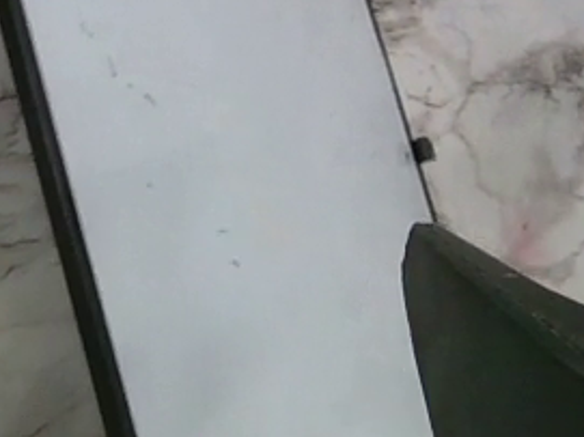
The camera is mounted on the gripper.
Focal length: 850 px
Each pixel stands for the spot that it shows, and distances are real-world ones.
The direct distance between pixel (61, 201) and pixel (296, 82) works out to 16.7 centimetres.
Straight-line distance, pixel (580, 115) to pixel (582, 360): 52.8 centimetres.
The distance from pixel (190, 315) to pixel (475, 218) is 32.0 centimetres.
